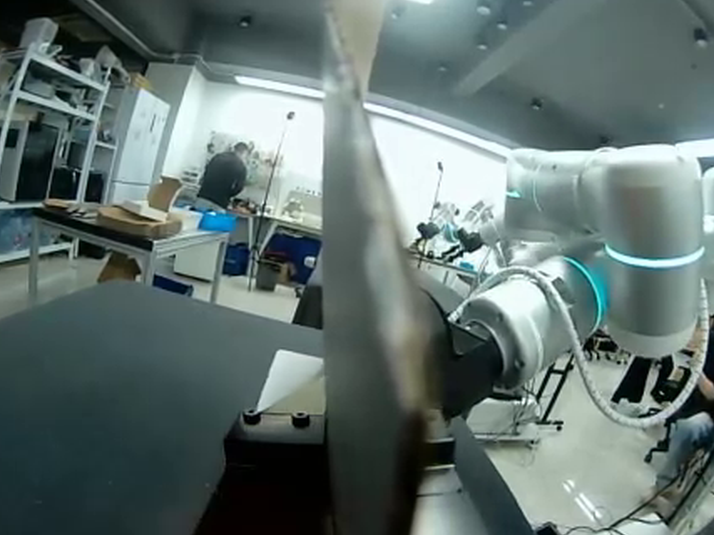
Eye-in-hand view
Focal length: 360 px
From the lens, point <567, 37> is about 239 cm away.
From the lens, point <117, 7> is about 215 cm away.
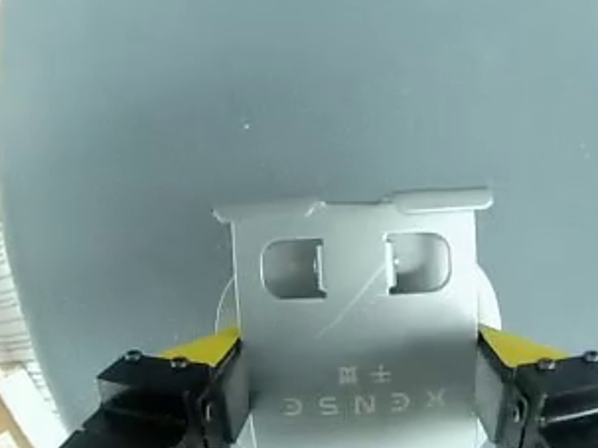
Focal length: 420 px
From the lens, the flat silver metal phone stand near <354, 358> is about 11 cm away.
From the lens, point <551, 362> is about 7 cm away.
